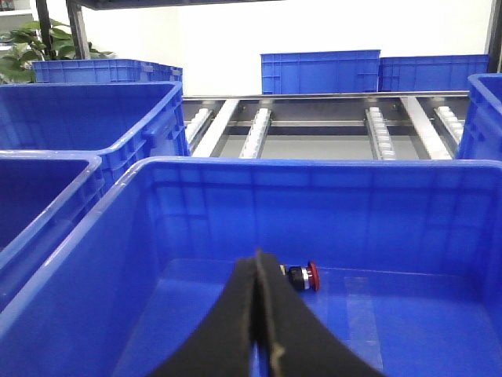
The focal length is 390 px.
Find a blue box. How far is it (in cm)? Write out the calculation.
Pixel: (335, 71)
Edges: (261, 73), (378, 70)
Size in the image = sqrt((378 - 261)**2 + (73 - 70)**2) = 117 px
Actual size ~ 43.0 cm
Distance = focal length * actual size / size in the image = 390 * 43.0 / 117 = 143.3 cm
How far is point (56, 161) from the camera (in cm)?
50.3
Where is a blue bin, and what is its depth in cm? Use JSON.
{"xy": [409, 231], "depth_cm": 47.3}
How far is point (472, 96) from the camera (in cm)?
66.2
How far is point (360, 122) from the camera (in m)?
1.105
